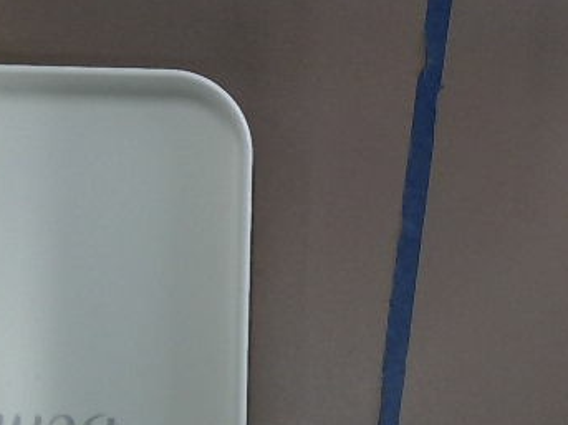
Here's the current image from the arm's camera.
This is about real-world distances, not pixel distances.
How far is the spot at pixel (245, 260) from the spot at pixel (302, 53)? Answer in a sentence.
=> The distance of the spot at pixel (245, 260) from the spot at pixel (302, 53) is about 0.091 metres.
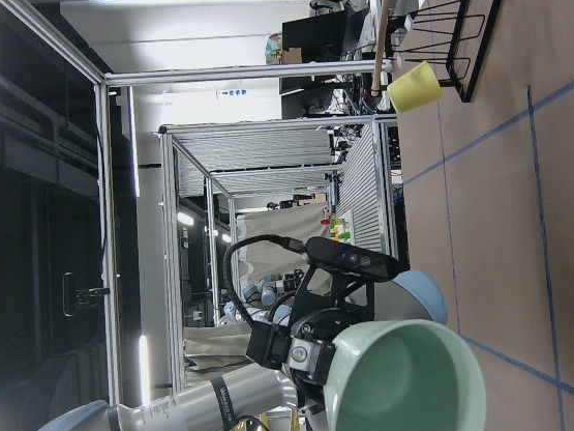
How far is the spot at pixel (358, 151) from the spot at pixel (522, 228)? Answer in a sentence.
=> The distance of the spot at pixel (358, 151) from the spot at pixel (522, 228) is about 1.915 metres.
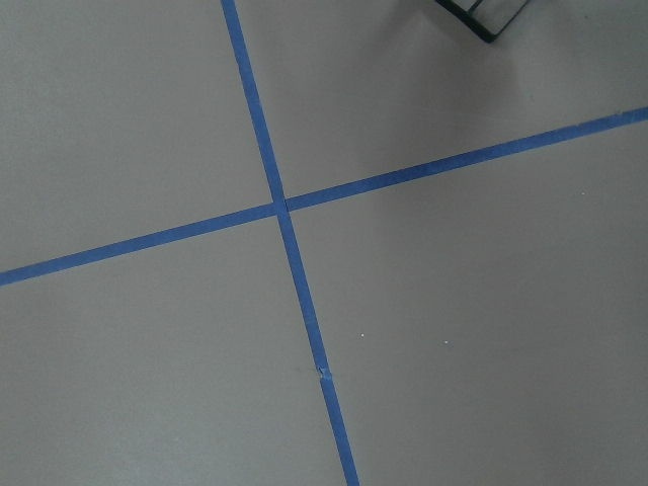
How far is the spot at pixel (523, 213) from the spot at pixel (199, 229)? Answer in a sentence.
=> The distance of the spot at pixel (523, 213) from the spot at pixel (199, 229) is about 0.252 metres.
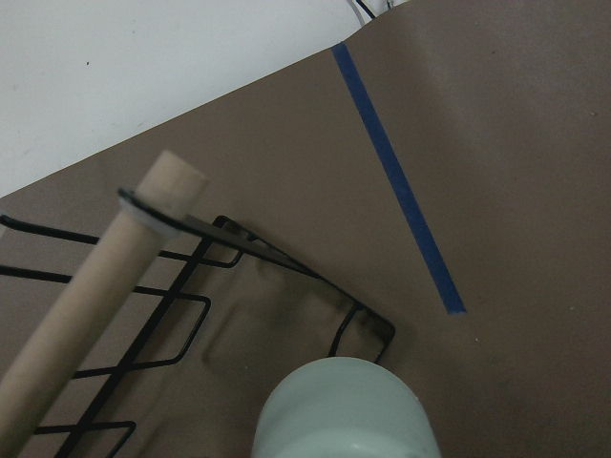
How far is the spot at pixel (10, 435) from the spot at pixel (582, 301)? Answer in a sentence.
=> The distance of the spot at pixel (10, 435) from the spot at pixel (582, 301) is about 0.267 metres.
